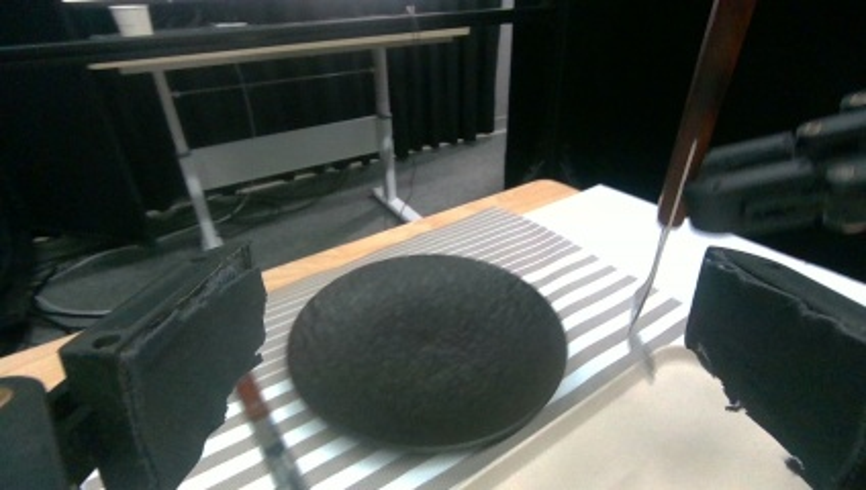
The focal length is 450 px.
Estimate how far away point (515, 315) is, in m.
0.367
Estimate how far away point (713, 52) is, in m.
0.145
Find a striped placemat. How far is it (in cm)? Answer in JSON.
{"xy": [587, 290], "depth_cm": 41.4}
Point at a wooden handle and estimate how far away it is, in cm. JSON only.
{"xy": [699, 107], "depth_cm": 15.6}
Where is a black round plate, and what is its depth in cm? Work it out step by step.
Position in the image: (427, 337)
Opposite edges: (289, 353), (564, 353)
Span in the image = 564 - 289 = 275 px
Physical span ≈ 19.9 cm
Depth = focal length · physical span / span in the image = 450 · 19.9 / 275 = 32.6 cm
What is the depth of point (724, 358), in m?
0.081
